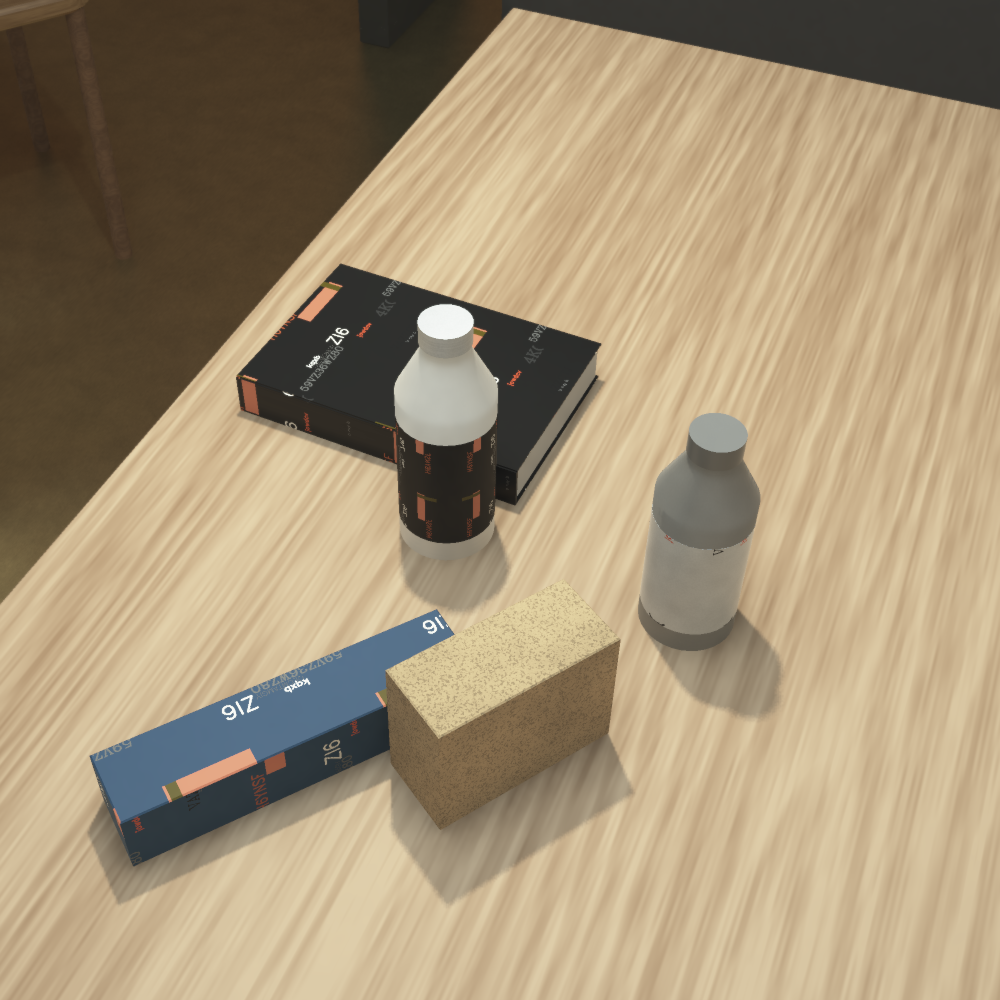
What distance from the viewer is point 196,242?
2370mm

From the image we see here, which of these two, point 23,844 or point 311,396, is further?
point 311,396

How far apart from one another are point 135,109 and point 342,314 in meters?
1.891

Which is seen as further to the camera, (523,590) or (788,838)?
(523,590)

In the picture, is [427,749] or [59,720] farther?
[59,720]

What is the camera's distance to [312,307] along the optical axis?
0.971m

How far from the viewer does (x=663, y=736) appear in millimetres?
764

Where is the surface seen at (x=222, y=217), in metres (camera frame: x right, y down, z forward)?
(-0.474, -0.483, 2.422)

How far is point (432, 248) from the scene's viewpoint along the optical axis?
107.2 cm

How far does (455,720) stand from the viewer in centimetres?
67.0

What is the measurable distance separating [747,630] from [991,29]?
0.658m

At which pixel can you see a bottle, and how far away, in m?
(446, 439), 0.780 m

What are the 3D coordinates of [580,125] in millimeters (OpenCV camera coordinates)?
(68, -317, 1200)

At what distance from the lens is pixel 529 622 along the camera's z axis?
2.337 feet

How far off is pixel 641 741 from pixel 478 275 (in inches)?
16.66

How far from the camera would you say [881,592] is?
840 mm

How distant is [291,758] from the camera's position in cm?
71.2

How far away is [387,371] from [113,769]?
1.105ft

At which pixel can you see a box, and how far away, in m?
(501, 701), 0.678 m
